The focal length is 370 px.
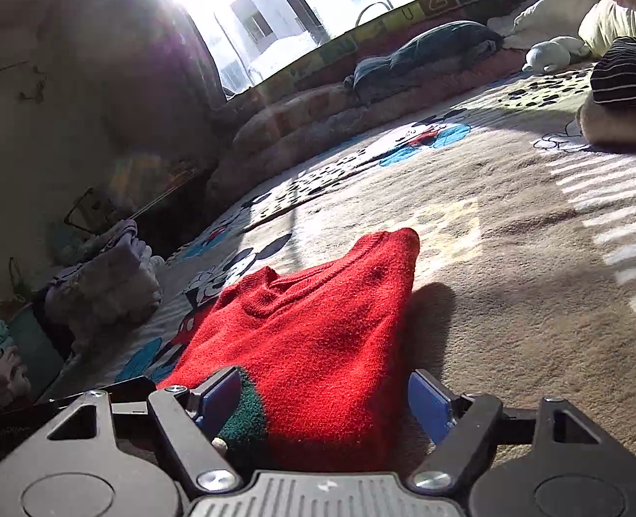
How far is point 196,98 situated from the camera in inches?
65.62

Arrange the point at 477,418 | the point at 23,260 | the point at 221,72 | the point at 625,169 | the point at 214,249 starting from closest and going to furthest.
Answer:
the point at 477,418
the point at 625,169
the point at 214,249
the point at 23,260
the point at 221,72

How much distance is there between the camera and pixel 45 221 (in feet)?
5.073

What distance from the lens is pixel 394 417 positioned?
0.457 ft

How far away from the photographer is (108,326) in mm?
602

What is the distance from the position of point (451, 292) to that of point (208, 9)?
2048 mm

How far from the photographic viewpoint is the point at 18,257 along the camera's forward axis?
1288 millimetres

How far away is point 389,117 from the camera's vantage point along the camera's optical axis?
112.4 centimetres

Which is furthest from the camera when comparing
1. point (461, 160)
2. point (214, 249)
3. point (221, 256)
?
point (214, 249)

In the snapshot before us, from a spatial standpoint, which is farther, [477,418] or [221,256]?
[221,256]

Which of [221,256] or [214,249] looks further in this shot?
[214,249]

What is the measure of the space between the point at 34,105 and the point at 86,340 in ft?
6.566

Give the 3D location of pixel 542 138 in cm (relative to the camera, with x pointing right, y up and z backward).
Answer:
(26.8, 15.1, -36.9)

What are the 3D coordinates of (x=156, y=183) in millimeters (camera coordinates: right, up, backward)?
(-956, 458, -2011)

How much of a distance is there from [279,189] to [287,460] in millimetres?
972

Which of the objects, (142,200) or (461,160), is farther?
(142,200)

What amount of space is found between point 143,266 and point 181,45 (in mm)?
1480

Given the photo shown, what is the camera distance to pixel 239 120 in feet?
5.762

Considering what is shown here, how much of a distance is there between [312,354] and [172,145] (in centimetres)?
213.5

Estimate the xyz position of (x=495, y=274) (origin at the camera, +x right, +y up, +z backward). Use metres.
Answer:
(0.115, -0.009, -0.220)

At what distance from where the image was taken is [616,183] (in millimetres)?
218

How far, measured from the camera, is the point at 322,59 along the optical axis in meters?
1.519

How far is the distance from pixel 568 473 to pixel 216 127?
2.039 metres
